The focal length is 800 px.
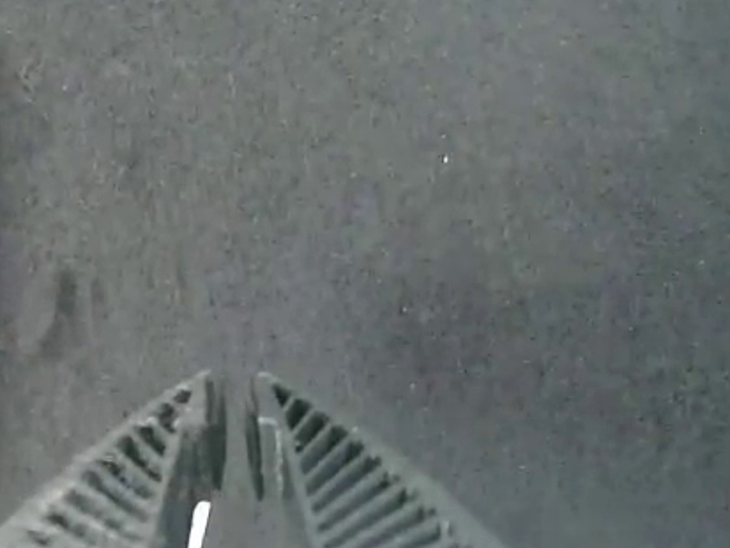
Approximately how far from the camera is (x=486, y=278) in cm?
18.6

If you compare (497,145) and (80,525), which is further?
(497,145)

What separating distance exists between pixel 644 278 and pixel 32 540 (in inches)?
5.60

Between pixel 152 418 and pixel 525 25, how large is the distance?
134 millimetres

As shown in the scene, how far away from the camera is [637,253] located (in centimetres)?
18.7

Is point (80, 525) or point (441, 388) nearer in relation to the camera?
point (80, 525)

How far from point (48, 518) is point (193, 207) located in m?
0.104

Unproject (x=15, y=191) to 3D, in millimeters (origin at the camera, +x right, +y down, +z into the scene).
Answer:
(-84, -20, 187)

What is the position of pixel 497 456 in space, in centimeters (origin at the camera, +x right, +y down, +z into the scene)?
(2.9, 4.0, 17.7)

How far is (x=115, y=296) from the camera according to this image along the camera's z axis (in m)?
0.183

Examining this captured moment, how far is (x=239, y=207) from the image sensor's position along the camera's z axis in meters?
0.189

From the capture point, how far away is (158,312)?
18.3cm

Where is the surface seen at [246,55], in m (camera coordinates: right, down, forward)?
(-0.029, -0.053, 0.195)

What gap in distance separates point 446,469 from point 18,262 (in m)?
0.110

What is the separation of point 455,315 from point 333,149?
0.049 metres

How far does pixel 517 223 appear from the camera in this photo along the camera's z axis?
0.188m

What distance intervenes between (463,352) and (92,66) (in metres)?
0.113

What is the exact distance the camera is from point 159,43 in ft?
0.641

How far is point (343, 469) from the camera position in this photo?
10.6cm

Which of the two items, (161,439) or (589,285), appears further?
(589,285)

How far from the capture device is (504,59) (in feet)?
0.644
